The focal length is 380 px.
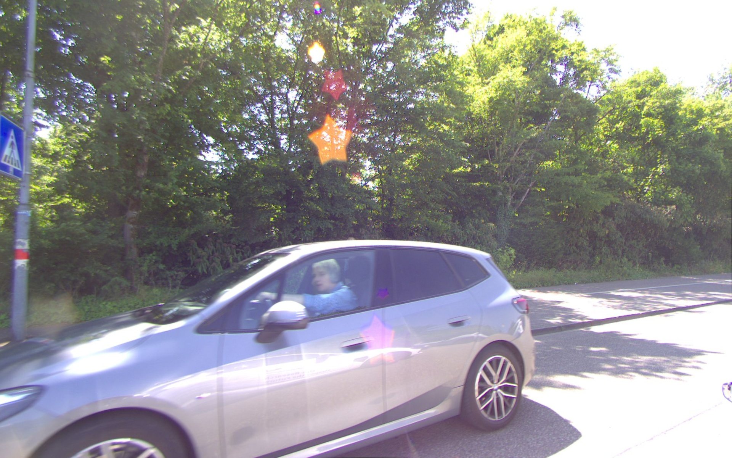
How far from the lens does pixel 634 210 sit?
1947 cm

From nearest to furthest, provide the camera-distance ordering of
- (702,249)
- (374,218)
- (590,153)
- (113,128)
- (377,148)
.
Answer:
(113,128) < (377,148) < (374,218) < (590,153) < (702,249)

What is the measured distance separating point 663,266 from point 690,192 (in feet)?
16.4

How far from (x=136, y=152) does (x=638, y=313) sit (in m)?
12.2

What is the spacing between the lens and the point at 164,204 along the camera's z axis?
9.68 metres

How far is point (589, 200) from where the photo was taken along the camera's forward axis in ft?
54.7

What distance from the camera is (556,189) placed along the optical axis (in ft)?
65.4

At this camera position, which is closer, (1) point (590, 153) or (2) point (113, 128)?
(2) point (113, 128)

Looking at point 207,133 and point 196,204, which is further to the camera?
point 207,133

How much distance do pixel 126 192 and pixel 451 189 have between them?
12.1 metres

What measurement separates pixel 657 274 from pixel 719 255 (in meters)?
11.9

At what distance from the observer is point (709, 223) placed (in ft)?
76.2

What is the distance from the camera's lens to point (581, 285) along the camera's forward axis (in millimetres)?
12958

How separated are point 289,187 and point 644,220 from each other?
20269 mm

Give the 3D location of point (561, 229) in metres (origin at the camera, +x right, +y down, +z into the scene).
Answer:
(9.16, -0.12, 17.86)

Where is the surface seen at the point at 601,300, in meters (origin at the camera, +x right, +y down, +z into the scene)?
(6.11, 1.74, 9.84)

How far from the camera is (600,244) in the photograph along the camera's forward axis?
60.8ft

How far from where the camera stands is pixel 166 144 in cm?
981

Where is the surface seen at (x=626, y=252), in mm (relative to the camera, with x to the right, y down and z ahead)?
(13419, 1018, 19535)

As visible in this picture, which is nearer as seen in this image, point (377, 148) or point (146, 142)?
point (146, 142)

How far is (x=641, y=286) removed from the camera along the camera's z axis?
1305cm

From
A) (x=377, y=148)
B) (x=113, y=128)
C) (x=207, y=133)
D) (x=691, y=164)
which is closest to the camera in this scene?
(x=113, y=128)

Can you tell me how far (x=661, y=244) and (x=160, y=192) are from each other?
86.9 ft
